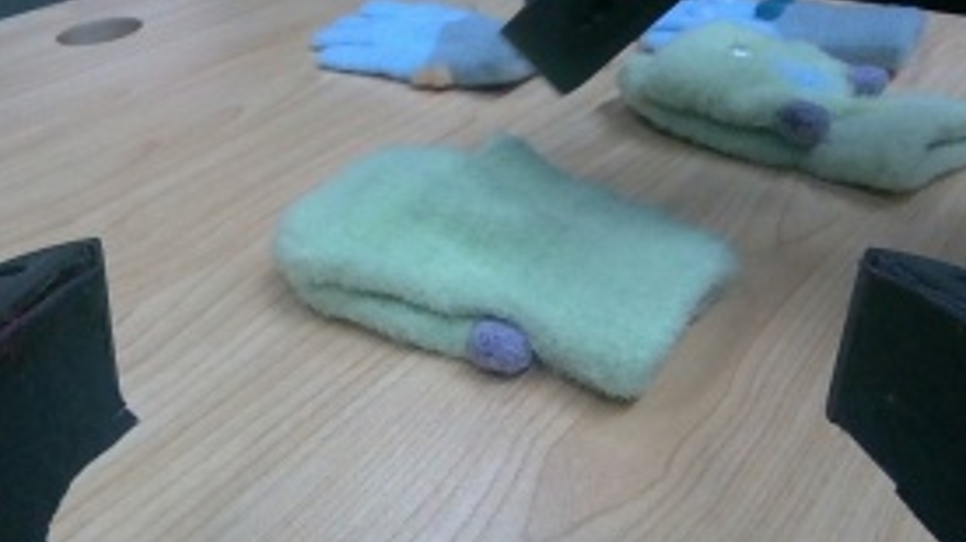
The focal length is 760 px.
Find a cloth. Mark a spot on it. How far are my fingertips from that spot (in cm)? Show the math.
Where the fingertips would meet: at (467, 299), depth: about 11.4 cm
Cloth: at (446, 243), depth: about 20.1 cm
Ahead = object depth - fingertip depth = 20.1 - 11.4 = 8.7 cm
Right of the fingertips: about 0.2 cm
Down from the fingertips: about -0.9 cm
Total distance = sqrt(ahead^2 + right^2 + down^2) = sqrt(8.7^2 + 0.2^2 + (-0.9)^2) = 8.7 cm
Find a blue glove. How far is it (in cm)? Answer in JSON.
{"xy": [421, 43], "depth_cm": 35.7}
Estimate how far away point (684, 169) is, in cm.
26.3
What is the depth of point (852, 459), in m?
0.159
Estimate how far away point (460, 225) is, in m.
0.207
